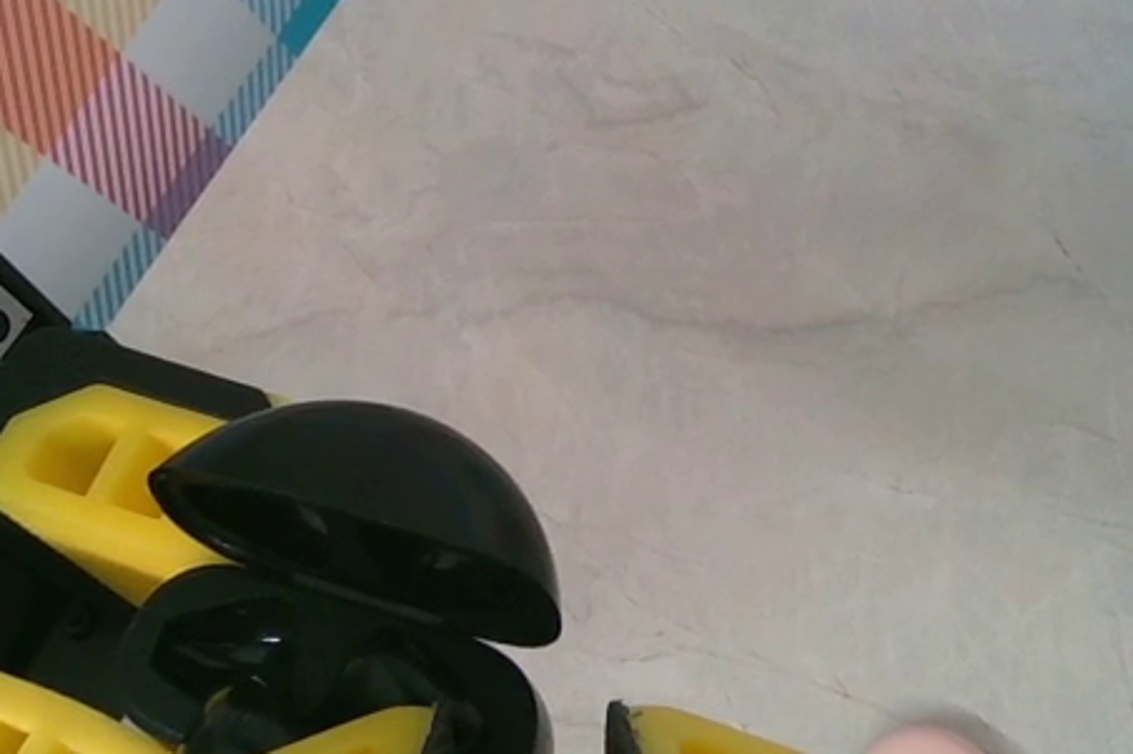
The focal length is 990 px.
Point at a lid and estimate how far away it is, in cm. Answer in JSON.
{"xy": [362, 497], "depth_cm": 9.7}
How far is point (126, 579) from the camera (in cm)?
12.9
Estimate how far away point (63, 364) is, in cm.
13.3
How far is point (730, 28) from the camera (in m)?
0.514
